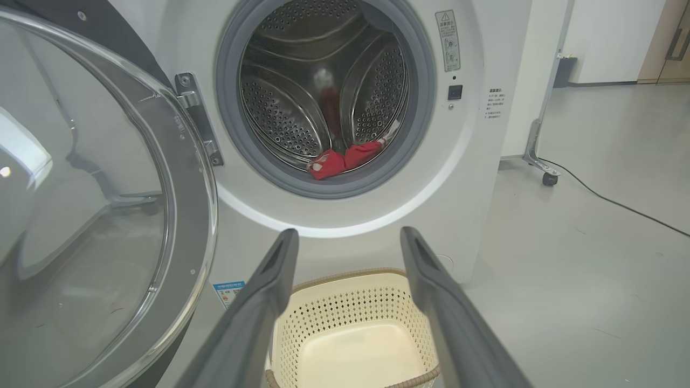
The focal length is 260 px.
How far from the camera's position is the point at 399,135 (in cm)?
45.8

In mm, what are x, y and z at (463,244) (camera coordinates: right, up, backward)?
(235, -77, -525)

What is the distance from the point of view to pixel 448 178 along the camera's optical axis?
0.44m

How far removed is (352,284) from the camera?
1.661 feet

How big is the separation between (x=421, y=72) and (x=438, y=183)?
0.18m

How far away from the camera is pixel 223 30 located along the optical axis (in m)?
0.32

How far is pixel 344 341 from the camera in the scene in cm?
50.9

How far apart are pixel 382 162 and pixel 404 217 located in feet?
0.35

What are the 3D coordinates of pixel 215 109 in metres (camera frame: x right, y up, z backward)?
(-0.182, 0.137, -0.366)

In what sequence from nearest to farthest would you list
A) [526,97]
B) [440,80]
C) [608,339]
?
[440,80]
[608,339]
[526,97]

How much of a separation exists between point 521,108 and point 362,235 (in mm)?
877

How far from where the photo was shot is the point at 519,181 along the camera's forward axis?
3.739ft

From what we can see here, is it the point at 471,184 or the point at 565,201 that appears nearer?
the point at 471,184

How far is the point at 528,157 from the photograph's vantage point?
1083 mm

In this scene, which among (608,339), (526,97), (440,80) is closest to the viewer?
(440,80)

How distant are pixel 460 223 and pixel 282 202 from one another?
0.33m

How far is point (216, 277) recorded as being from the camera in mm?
524

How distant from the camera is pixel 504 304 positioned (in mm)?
628

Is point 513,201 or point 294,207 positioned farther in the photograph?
point 513,201

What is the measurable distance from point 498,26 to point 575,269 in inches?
30.00

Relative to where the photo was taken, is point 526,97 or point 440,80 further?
point 526,97

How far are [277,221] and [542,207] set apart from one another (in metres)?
1.04

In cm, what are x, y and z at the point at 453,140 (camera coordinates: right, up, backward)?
(17.1, 10.5, -41.7)
